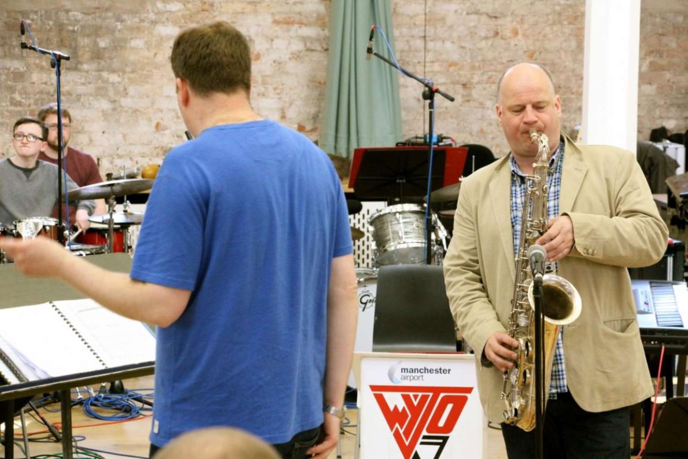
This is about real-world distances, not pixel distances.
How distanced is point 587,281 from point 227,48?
3.94ft

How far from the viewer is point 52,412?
536 cm

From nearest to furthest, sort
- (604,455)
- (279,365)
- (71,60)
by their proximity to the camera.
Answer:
(279,365), (604,455), (71,60)

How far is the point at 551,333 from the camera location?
94.6 inches

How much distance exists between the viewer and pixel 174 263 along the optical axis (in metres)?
1.71

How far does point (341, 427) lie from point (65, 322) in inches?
96.9

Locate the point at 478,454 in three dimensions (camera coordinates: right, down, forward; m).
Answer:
(0.53, 0.88, 3.49)

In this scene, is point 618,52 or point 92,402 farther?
point 92,402

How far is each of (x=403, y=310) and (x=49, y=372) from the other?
8.40 ft

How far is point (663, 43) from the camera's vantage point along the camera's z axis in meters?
8.79

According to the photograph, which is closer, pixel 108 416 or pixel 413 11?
pixel 108 416

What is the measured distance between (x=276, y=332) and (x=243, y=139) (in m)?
0.40

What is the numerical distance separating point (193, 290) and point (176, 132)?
6.88 m

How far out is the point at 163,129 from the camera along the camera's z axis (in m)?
8.38

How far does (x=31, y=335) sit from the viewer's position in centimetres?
252

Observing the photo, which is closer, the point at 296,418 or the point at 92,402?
the point at 296,418

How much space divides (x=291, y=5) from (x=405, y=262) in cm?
350

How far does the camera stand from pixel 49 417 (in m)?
5.25

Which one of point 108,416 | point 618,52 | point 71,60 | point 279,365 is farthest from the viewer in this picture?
point 71,60

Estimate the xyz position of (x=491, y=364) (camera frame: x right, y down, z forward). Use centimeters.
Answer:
(42, 38, 253)

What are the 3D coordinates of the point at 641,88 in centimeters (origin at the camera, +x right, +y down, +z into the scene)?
(296, -140, 884)

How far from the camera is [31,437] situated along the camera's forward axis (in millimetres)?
4812

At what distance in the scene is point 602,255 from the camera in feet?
7.64
